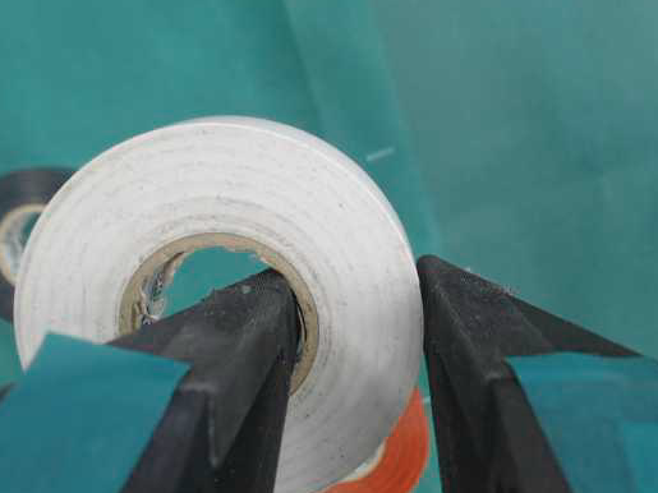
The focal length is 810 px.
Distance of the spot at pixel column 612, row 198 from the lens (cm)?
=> 35.4 cm
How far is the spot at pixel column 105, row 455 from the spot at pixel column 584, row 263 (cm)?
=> 31.7 cm
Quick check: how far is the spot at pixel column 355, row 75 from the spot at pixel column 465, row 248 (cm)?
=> 8.9 cm
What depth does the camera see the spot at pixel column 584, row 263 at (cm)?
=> 35.8 cm
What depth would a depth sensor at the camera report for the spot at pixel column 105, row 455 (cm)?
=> 7.0 cm
